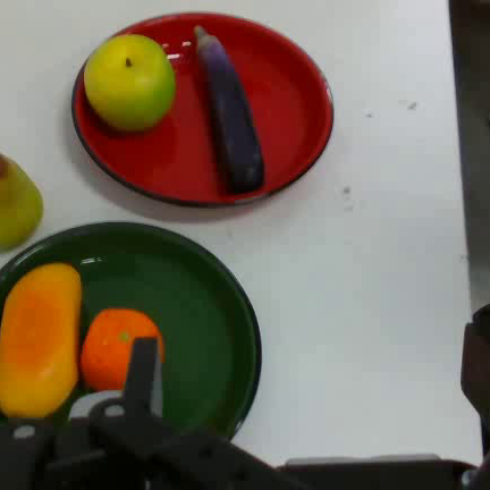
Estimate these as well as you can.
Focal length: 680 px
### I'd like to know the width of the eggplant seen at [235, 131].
Approximately 3.4 cm.

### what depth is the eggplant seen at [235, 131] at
Approximately 59.8 cm.

